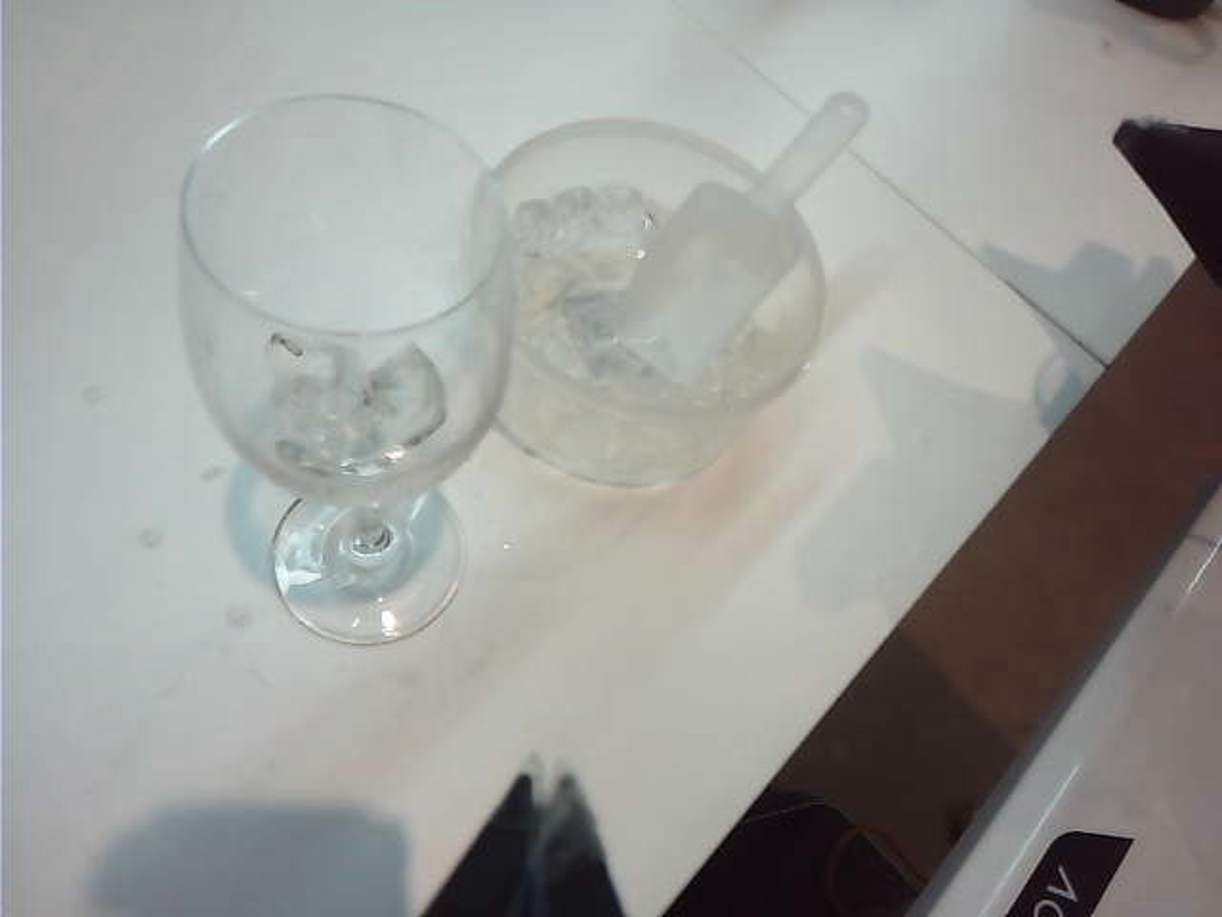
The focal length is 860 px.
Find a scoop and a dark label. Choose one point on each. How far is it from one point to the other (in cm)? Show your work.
Scoop: at (728, 247), depth ≈ 37.8 cm
Dark label: at (1066, 887), depth ≈ 37.4 cm
Offset across the image ≈ 31.2 cm
Depth offset = 37.8 − 37.4 = 0.4 cm
Distance = √(offset across the image² + depth offset²) = √(31.2² + 0.4²) = 31.2 cm
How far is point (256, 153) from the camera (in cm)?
18.6
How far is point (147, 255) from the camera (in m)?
0.390
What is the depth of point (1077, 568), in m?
1.415
